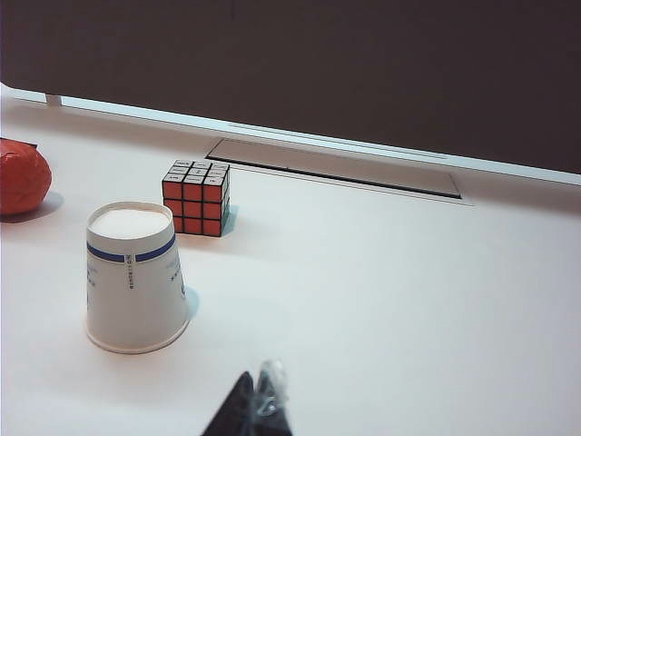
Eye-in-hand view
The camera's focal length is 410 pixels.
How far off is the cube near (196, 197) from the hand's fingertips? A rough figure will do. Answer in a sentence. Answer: Distance from the claw tips to the cube near (196, 197) is estimated at 0.32 meters.
